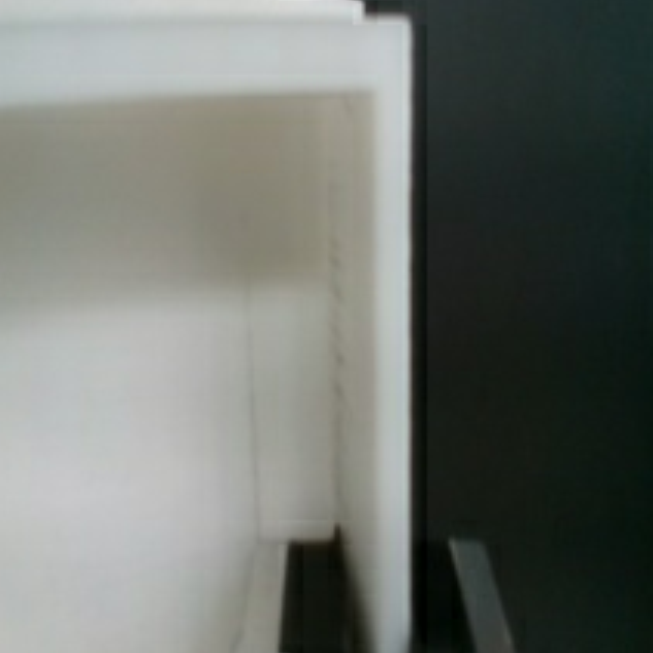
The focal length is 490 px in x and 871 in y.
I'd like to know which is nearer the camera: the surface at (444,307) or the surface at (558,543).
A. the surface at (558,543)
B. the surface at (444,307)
B
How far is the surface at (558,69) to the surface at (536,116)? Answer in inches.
0.7 in
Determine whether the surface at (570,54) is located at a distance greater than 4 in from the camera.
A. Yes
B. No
A
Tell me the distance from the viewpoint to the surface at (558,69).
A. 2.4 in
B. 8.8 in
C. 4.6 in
B
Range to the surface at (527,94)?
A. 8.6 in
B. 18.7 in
A
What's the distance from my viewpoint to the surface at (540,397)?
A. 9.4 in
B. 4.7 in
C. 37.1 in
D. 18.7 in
A
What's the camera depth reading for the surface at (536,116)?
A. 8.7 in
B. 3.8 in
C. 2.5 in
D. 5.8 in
A
